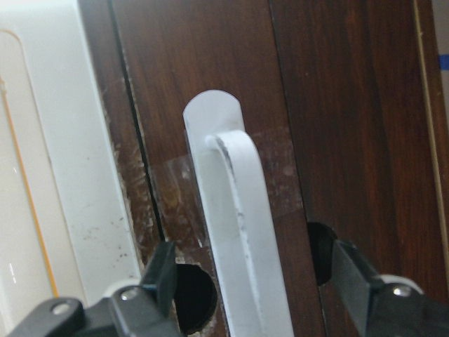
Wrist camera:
<question>I'm trying to aim at the long white bar handle at (225, 156) — tell me the sideways and up/down shift. (Unit: centimeters) A rough figure will do.</question>
<answer>1 cm left / 5 cm up</answer>
<question>Where along the depth axis is the long white bar handle at (225, 156), counting from the camera? (Unit: centimeters) A rough figure will do.</question>
<answer>14 cm</answer>
